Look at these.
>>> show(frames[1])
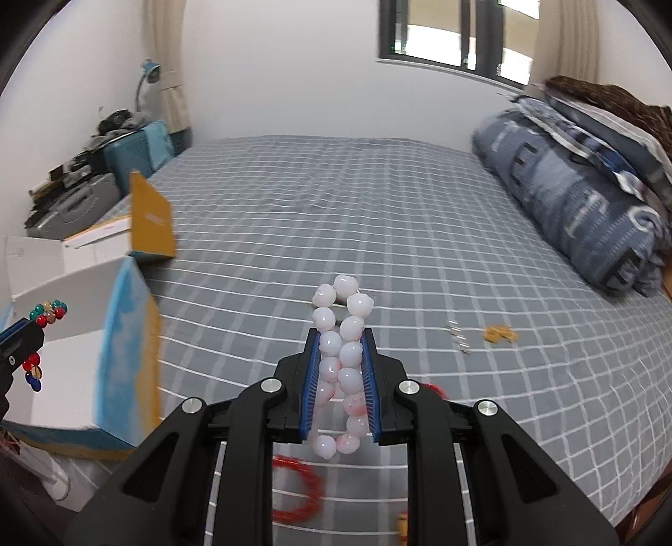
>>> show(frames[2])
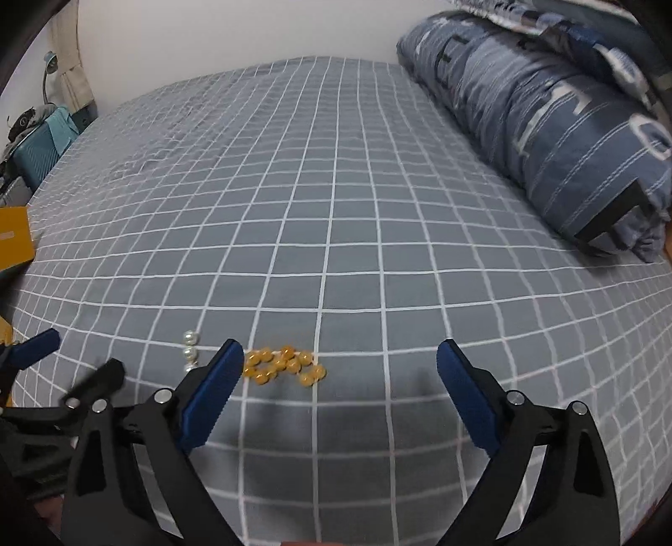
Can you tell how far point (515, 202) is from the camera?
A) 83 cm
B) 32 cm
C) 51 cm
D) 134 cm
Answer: B) 32 cm
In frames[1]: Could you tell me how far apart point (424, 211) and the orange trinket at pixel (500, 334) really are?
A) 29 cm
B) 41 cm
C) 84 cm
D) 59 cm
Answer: B) 41 cm
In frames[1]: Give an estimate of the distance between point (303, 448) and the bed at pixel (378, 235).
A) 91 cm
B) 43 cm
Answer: B) 43 cm
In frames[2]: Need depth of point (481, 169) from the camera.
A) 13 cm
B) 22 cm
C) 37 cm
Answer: C) 37 cm
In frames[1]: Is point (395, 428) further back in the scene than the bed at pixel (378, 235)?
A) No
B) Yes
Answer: A) No
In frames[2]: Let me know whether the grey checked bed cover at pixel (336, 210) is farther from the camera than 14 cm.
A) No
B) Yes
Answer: B) Yes
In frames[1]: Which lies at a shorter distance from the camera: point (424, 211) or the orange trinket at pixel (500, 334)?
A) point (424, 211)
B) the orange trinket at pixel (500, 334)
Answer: B) the orange trinket at pixel (500, 334)
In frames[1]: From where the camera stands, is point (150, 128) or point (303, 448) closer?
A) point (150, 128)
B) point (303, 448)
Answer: B) point (303, 448)
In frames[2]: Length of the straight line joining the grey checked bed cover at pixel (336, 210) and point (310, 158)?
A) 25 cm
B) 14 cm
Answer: B) 14 cm
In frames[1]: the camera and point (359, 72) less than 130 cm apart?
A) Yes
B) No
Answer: A) Yes
